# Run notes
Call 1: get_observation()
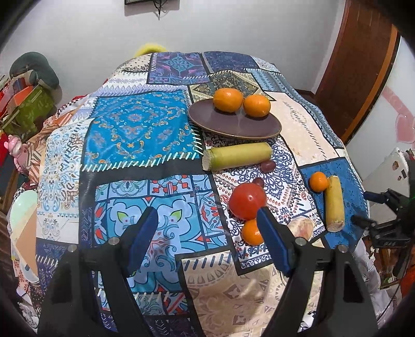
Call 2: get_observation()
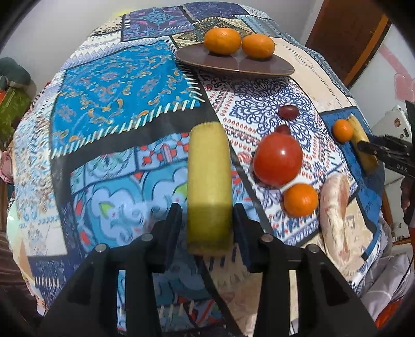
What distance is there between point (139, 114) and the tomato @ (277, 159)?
6.2 inches
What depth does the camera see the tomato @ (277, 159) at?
4.8 inches
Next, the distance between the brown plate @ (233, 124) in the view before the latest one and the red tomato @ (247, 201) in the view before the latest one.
7.3 inches
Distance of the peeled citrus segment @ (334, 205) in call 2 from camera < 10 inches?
yes
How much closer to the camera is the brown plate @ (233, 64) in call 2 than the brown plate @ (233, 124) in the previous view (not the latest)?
3.6 inches
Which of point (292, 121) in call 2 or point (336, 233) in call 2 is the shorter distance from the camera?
point (336, 233) in call 2
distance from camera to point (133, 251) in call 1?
2.7 inches
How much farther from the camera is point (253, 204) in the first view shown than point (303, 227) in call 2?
2.1 inches
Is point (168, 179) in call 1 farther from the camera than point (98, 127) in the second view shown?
yes
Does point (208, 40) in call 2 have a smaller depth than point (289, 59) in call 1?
yes
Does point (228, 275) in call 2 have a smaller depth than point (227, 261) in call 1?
yes
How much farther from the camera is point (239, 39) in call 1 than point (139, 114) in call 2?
35.2 inches
